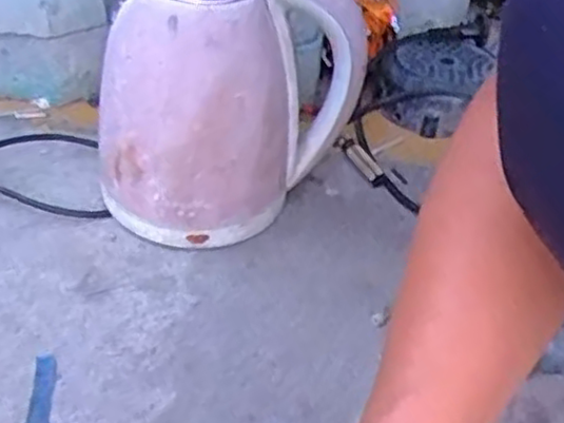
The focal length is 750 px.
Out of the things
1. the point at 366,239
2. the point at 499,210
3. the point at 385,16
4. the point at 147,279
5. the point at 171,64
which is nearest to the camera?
the point at 499,210

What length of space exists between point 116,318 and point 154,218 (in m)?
0.087

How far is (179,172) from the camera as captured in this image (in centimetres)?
56.0

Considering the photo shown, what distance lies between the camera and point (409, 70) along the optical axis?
2.557 feet

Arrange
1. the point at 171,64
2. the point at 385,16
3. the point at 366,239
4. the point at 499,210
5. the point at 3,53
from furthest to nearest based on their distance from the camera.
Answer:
the point at 385,16, the point at 3,53, the point at 366,239, the point at 171,64, the point at 499,210

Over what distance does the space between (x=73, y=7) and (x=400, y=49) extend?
13.15 inches

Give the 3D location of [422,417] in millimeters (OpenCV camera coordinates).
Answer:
(53, 78, 283)

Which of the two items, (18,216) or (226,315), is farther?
(18,216)

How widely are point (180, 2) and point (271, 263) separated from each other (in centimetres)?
21.2

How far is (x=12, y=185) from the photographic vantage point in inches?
24.96

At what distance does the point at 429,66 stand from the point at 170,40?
35.6cm

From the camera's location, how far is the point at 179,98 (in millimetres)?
526

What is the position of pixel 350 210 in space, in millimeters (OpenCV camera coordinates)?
(61, -1, 670)

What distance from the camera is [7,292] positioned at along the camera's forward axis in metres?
0.556

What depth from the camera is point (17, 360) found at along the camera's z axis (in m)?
0.508

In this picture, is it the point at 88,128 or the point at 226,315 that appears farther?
the point at 88,128

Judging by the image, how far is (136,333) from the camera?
1.754 feet

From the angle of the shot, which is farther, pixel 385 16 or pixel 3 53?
pixel 385 16

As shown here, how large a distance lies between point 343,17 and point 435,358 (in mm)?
309

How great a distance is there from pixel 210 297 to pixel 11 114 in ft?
1.023

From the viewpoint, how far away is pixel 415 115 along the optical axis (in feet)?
2.505

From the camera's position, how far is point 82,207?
631 millimetres

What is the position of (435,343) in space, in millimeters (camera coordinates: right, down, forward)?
(63, 54, 306)
